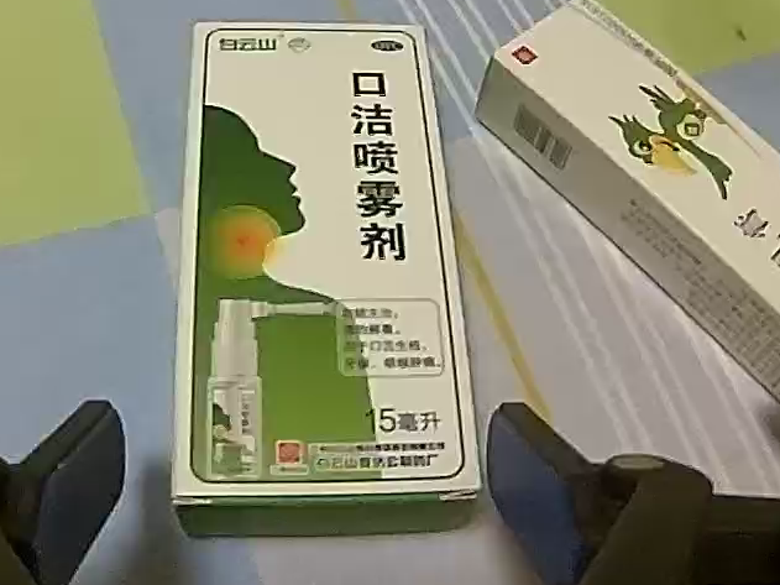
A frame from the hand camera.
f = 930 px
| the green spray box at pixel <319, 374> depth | 175 mm. |
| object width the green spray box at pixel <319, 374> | 56 mm. |
